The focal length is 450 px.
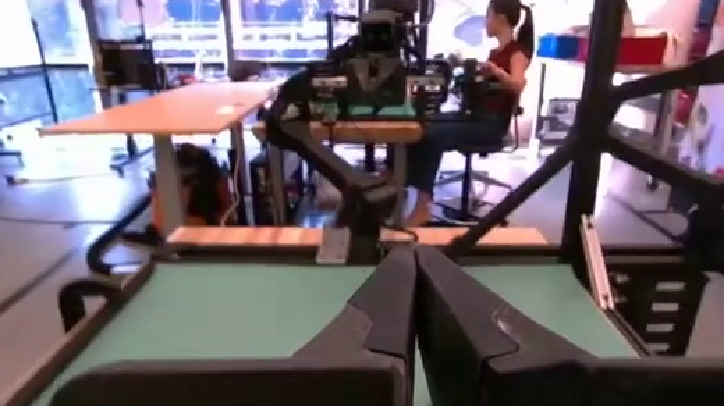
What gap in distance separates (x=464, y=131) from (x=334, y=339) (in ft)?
8.816

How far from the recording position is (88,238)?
2.805 metres

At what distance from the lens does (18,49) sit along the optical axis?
4.079 meters

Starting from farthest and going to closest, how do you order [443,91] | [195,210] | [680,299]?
[195,210] > [680,299] > [443,91]

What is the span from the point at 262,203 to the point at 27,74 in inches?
120.82

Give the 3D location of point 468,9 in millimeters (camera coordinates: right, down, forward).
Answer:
(1021, -1859, 4235)

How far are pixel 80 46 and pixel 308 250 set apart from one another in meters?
4.540

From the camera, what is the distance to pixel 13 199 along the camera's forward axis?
3.415 m

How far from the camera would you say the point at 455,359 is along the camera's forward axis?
7.0 cm

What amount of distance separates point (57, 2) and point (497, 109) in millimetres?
4134

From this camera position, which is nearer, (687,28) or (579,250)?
(579,250)

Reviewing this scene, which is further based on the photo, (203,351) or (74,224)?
(74,224)

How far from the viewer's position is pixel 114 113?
221.5cm

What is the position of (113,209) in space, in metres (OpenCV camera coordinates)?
(-1.783, 0.044, 3.252)

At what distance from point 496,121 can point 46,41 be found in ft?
13.863

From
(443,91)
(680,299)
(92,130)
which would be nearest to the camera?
(443,91)

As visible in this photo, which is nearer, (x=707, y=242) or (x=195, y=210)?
(x=707, y=242)

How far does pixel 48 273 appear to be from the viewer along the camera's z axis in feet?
7.882

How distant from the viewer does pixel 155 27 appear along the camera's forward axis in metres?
3.998

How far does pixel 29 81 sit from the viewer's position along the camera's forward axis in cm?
420.7

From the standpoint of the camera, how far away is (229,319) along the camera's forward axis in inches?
27.09

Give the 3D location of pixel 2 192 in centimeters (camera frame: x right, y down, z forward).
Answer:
(-284.3, -8.3, 357.4)

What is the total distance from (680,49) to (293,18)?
3344 millimetres
